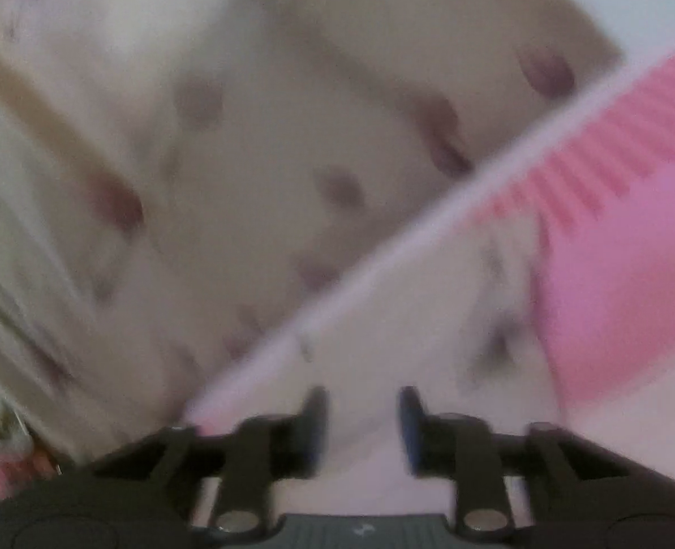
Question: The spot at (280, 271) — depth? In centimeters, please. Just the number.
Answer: 68.4

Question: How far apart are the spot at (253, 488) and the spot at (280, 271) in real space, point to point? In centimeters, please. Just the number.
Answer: 62.6

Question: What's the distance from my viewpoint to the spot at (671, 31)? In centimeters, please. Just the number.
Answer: 31.5

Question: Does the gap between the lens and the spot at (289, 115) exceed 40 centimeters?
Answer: yes

